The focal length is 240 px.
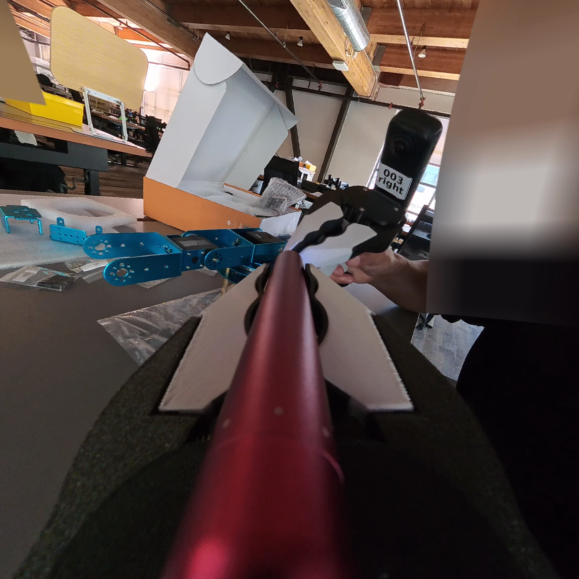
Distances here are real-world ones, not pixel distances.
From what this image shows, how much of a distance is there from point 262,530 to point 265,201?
28.56 inches

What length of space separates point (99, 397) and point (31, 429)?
3.7cm

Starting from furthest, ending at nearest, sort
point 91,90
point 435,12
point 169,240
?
point 435,12 → point 91,90 → point 169,240

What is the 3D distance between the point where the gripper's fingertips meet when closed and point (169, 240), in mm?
163

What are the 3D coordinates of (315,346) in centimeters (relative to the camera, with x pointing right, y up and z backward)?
(0.8, -1.7, -7.2)

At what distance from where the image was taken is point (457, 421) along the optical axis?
60 mm

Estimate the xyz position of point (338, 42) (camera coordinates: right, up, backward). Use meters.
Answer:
(0.766, 3.854, -3.798)

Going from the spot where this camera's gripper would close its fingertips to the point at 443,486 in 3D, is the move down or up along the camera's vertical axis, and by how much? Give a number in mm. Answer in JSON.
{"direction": "down", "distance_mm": 52}

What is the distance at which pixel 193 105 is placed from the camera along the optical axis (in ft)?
1.459

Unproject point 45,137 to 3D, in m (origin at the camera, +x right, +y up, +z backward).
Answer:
(-1.087, 0.675, -1.080)

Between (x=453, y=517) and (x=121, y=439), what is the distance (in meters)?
0.069

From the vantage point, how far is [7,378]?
0.181m

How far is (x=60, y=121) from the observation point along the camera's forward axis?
3.748ft

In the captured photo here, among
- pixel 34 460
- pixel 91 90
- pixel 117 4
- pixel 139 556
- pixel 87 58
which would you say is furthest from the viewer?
pixel 117 4

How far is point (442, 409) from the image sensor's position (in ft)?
0.206

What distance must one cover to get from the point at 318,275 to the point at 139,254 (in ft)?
0.731

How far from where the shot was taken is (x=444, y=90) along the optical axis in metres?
4.623

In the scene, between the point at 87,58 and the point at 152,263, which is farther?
the point at 87,58

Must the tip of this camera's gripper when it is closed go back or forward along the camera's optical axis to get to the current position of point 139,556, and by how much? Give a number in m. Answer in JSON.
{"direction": "back", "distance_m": 0.114}

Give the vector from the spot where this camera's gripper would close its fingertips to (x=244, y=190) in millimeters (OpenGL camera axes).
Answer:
(-152, 318, -661)

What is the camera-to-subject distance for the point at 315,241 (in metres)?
0.236

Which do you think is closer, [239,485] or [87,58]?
[239,485]

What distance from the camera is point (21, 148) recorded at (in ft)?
2.928

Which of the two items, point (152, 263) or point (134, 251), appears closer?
point (152, 263)

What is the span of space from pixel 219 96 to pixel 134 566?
550mm

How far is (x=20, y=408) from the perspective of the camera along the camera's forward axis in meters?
0.167

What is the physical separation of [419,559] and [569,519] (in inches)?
9.92
